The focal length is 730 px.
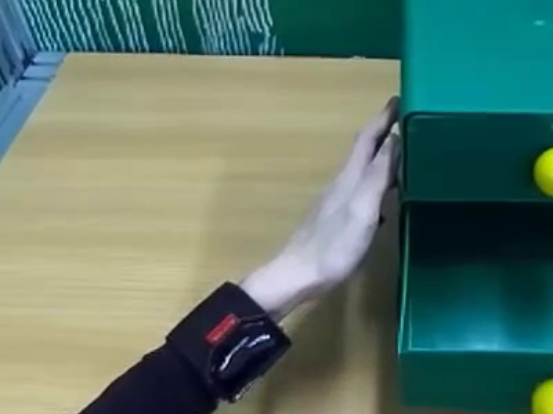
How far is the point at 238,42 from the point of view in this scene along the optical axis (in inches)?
34.53

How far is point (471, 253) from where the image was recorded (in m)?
0.51

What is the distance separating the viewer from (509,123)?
0.41m

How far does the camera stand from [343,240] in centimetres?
45.7

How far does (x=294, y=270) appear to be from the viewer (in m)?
0.46

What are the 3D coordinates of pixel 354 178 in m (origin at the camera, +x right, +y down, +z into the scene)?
(0.052, -0.019, 0.480)

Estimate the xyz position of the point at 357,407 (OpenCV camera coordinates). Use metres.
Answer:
(0.059, 0.143, 0.532)

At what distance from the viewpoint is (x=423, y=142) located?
16.74 inches

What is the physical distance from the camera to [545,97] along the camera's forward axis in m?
0.41

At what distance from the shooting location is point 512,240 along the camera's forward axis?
0.51 metres

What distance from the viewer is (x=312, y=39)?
0.85m
